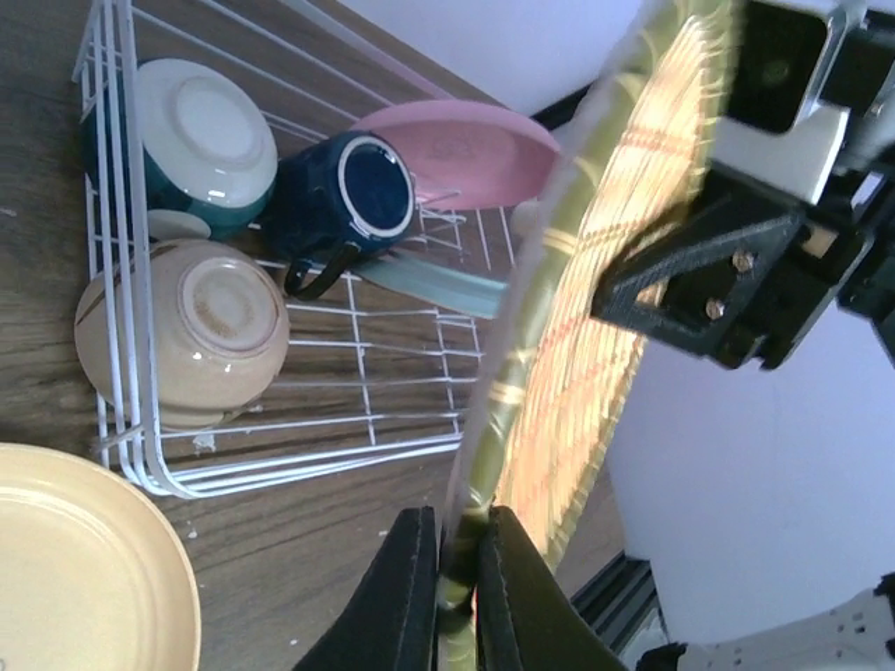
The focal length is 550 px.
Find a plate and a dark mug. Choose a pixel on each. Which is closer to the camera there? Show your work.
Plate: pixel (98, 583), depth ~ 27.8 cm
Dark mug: pixel (340, 208), depth ~ 35.8 cm
Comparison: 27.8 < 35.8
Closer: plate
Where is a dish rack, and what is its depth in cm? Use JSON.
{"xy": [371, 387], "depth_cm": 47.5}
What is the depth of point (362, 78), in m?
0.589
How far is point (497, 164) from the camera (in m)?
0.498
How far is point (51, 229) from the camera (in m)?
0.310
